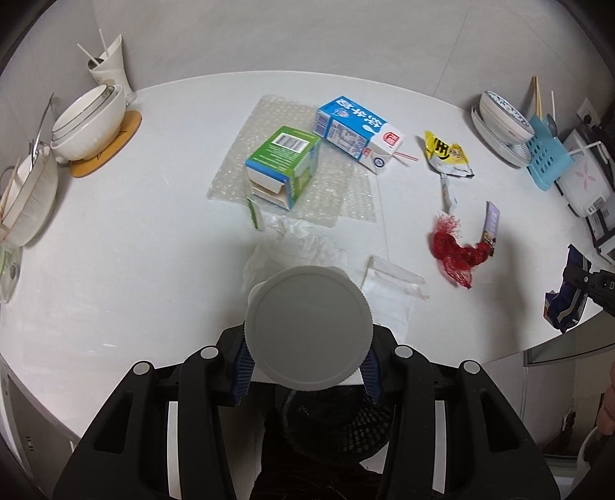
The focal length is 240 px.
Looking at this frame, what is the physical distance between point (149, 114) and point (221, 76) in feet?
0.577

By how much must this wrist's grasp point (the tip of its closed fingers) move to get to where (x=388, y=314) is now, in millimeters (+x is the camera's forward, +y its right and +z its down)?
(86, 82, 24)

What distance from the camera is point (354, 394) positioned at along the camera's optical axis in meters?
0.655

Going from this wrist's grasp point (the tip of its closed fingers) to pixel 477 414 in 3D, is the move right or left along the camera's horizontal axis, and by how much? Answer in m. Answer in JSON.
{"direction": "right", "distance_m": 0.050}

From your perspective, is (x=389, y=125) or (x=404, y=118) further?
(x=404, y=118)

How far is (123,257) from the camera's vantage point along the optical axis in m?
0.221

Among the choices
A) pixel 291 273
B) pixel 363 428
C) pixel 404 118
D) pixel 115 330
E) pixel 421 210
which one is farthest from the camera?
pixel 363 428

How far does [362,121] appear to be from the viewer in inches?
10.36

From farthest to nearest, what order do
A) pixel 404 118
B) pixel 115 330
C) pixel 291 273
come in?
pixel 404 118 → pixel 115 330 → pixel 291 273

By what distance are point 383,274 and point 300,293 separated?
0.179m

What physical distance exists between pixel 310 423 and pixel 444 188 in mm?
667

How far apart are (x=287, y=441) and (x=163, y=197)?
534 millimetres

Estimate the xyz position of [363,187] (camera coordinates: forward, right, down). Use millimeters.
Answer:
(275, 71, -80)

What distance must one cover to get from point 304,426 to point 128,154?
0.715m

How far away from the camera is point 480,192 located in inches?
11.82

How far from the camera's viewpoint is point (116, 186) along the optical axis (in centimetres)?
26.1

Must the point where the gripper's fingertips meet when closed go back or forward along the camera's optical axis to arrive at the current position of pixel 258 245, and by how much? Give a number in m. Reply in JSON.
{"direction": "forward", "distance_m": 0.107}

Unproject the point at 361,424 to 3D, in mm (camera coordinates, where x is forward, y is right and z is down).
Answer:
(531, 160, 485)

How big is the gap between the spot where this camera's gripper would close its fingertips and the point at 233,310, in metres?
0.105

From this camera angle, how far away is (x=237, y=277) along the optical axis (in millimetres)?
223

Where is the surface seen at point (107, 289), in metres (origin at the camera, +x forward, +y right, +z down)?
(0.204, -0.232, 0.042)

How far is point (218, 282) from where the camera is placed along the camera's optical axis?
0.722 feet

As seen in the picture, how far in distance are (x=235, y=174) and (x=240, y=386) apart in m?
0.255

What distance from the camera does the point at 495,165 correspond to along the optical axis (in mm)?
339

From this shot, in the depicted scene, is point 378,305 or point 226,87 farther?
point 226,87

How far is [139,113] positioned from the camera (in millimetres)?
329

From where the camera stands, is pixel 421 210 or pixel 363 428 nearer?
pixel 421 210
